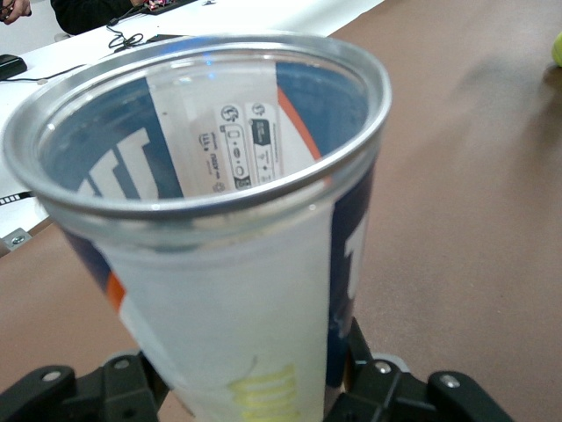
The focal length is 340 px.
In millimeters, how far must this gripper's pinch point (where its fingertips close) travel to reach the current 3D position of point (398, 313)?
144

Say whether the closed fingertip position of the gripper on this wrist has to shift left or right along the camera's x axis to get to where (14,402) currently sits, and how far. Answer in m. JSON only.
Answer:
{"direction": "left", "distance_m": 0.062}

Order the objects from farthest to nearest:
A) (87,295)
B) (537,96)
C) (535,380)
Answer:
(537,96)
(87,295)
(535,380)

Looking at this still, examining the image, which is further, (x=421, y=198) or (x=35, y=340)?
(x=421, y=198)

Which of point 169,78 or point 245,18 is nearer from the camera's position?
point 169,78

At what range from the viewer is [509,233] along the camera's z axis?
312mm

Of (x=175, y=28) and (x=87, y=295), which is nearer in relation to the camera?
(x=87, y=295)

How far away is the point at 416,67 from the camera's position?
23.04 inches

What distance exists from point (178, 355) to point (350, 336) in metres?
0.074

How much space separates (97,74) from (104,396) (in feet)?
0.330

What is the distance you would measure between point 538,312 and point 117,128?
30.5 centimetres

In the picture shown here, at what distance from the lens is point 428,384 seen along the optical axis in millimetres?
112

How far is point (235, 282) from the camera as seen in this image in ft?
0.234

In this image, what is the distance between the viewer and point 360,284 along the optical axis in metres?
0.287

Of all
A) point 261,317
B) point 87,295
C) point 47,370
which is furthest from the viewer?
point 87,295

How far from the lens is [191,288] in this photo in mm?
70

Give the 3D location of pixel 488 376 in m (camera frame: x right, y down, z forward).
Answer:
(0.138, 0.109, 0.227)

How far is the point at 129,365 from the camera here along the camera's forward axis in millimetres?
112

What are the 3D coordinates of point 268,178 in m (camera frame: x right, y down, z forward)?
(-0.007, -0.017, 0.156)

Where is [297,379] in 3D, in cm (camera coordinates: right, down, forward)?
(0.4, 5.0, 10.4)

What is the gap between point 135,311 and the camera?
0.260ft

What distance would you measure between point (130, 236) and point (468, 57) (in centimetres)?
70.1

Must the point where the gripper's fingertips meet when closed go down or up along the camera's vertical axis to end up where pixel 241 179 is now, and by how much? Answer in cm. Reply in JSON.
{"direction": "up", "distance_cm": 7.8}

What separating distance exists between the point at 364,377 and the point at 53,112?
127 millimetres

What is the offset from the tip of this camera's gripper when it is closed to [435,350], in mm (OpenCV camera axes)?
(120, 35, 79)

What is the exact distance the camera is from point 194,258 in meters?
0.065
